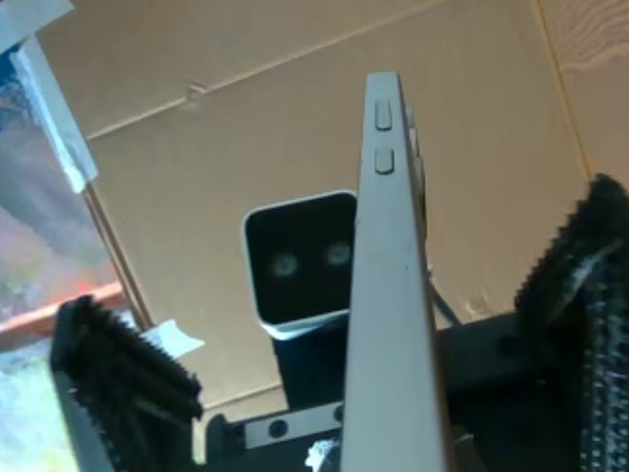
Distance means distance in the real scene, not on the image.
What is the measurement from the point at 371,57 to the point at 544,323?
2.118ft

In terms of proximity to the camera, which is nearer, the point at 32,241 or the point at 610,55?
the point at 610,55

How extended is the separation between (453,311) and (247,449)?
0.639m

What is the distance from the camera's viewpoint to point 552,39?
0.701 m

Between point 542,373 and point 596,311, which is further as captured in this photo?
point 542,373

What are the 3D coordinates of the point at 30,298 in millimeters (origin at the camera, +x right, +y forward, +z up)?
(-377, 886, -84)

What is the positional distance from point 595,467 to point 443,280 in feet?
2.167

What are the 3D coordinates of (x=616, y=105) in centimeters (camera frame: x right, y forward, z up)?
(27.3, 54.5, 11.8)

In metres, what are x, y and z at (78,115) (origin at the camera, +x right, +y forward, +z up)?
(-0.293, 0.831, 0.151)

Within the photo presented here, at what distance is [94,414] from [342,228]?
0.105 meters

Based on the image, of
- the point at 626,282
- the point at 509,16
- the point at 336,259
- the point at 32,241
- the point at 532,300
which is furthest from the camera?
the point at 32,241

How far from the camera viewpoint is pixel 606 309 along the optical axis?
11.6 centimetres

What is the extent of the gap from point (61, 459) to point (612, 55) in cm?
86.9

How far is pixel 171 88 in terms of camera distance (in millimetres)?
803

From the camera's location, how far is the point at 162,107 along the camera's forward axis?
80.9cm

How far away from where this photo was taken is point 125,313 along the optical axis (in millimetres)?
865

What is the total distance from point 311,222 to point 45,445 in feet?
2.811

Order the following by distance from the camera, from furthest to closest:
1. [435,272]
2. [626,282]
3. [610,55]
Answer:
[435,272]
[610,55]
[626,282]

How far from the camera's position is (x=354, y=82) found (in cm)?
76.2

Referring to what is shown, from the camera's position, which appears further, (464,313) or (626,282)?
(464,313)

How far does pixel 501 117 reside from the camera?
0.738 meters

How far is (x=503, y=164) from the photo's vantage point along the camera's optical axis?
2.452 feet

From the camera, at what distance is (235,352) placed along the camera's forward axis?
84.6cm
